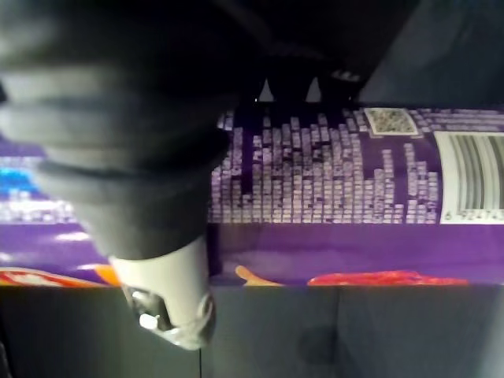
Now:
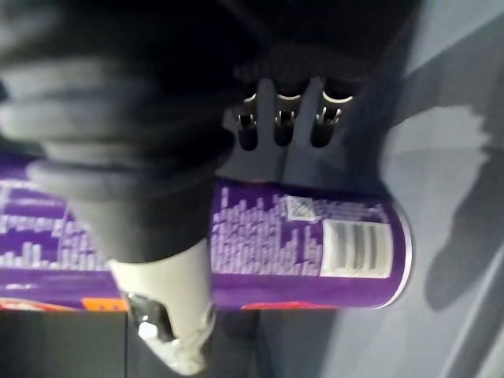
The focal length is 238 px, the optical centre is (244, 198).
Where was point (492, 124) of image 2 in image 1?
out of view
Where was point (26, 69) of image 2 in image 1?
on the gripper
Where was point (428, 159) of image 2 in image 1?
out of view
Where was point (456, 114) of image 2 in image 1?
out of view
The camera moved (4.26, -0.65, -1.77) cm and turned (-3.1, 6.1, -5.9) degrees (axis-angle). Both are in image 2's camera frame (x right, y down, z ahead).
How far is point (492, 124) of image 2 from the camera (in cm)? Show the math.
Match in image 1: out of view, so can't triangulate
Estimated depth ≈ 10.8 cm
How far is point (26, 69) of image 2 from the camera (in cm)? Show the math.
Match in image 1: it moves with the camera, so can't triangulate
Estimated depth ≈ 4.0 cm
